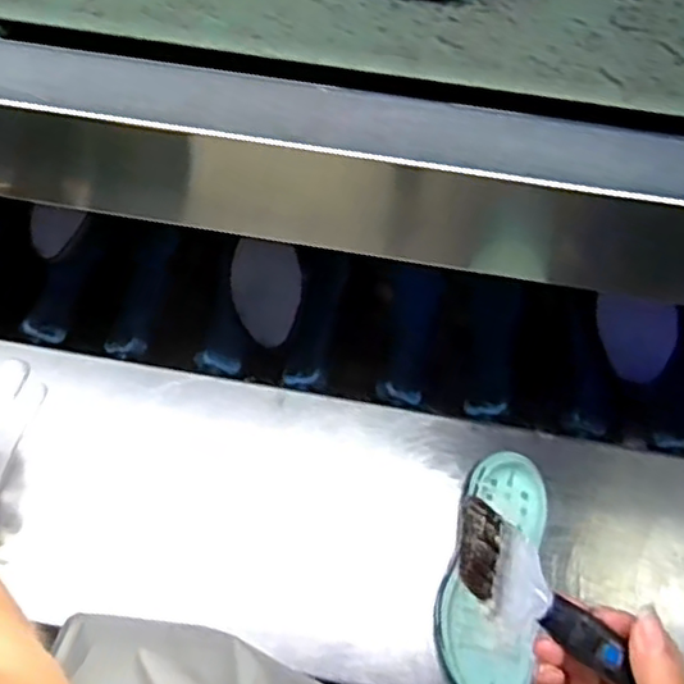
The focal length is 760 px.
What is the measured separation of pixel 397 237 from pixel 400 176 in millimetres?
61

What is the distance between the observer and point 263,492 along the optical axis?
2.331 ft

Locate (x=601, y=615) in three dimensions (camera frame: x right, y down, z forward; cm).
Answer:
(11.5, 12.0, 36.6)

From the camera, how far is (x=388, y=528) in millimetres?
698

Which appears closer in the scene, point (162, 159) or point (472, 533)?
point (472, 533)

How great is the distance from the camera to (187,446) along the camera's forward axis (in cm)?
72.0

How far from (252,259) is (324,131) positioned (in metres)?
0.450

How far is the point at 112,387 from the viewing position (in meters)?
0.724

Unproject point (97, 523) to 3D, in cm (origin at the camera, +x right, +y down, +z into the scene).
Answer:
(-22.5, 16.4, 71.0)

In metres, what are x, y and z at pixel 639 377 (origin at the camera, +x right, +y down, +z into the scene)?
(0.309, 0.033, 0.825)

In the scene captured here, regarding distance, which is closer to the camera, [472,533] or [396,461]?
[472,533]

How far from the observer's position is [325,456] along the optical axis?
2.340 ft

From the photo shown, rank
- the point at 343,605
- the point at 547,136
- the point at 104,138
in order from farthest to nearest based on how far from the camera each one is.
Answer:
the point at 104,138, the point at 343,605, the point at 547,136

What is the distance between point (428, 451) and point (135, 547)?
28.1cm

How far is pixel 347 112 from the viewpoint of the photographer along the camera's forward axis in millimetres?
364

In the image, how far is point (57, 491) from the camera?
707 mm

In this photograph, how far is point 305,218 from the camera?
794mm

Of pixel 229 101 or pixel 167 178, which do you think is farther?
pixel 167 178

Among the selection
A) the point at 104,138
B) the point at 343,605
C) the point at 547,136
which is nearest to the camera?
the point at 547,136

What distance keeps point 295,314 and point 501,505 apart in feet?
0.880

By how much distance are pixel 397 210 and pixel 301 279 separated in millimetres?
122

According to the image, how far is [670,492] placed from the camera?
0.749m

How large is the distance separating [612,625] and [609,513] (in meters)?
0.394
